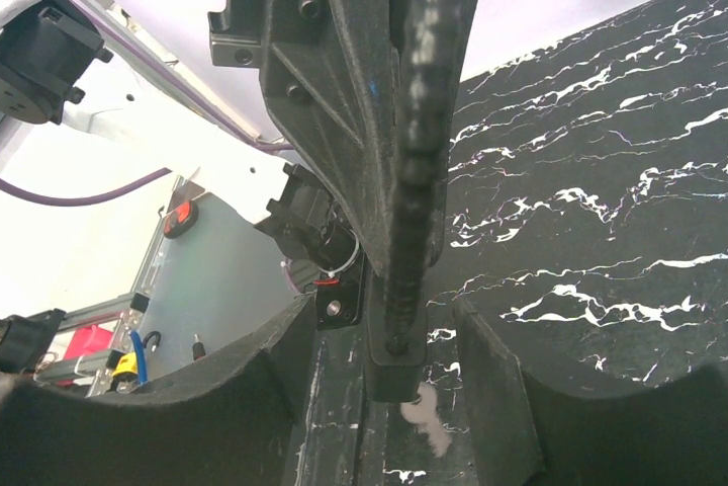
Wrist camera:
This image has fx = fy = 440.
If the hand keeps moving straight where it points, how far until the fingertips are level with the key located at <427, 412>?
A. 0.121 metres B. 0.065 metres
B
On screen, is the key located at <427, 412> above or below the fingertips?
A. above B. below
B
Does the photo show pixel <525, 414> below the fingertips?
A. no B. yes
B
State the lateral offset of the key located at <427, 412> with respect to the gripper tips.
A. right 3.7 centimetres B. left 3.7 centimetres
A
